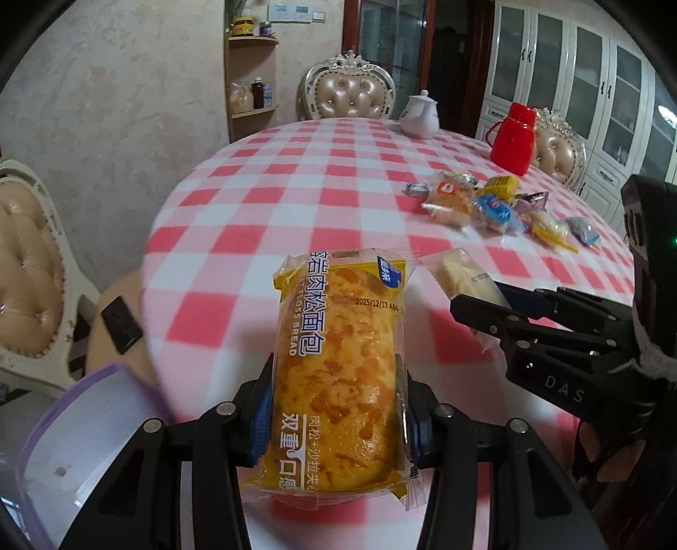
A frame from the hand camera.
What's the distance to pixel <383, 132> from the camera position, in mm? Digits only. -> 722
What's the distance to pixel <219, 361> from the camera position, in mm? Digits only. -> 181
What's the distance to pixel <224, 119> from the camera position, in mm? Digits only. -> 798
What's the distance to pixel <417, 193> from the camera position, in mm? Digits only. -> 387
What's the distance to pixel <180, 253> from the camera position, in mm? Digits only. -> 267
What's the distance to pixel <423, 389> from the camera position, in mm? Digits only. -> 91
